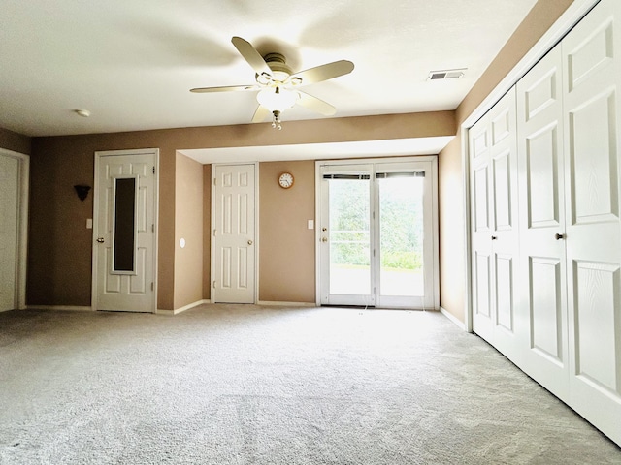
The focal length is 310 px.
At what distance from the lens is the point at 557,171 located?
1.77 m

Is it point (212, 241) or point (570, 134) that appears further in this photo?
point (212, 241)

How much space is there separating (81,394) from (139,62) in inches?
96.4

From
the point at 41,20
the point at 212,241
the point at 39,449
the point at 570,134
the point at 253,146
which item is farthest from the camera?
the point at 212,241

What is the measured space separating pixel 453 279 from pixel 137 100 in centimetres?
398

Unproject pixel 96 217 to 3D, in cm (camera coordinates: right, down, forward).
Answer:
(-290, -20, 422)

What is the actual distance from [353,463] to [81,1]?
9.43ft

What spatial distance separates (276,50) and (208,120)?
1760 mm

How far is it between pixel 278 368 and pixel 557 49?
2631 mm

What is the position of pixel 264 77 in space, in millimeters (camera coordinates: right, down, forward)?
(-333, -1126, 2250)

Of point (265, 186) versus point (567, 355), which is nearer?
point (567, 355)

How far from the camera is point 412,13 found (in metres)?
1.99

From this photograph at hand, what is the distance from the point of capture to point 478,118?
2.92m

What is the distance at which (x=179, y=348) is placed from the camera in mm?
2699

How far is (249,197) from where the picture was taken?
15.2ft

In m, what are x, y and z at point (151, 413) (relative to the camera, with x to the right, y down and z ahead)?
(-0.84, 0.96, 1.65)

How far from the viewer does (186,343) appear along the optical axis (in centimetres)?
283

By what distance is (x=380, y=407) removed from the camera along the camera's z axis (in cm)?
170

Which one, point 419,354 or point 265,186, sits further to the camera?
point 265,186

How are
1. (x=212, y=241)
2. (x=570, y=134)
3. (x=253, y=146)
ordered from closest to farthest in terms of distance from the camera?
1. (x=570, y=134)
2. (x=253, y=146)
3. (x=212, y=241)

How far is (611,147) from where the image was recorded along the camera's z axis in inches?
54.6

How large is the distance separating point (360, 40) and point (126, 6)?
154cm

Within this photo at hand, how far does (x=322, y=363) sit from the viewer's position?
2.35 m
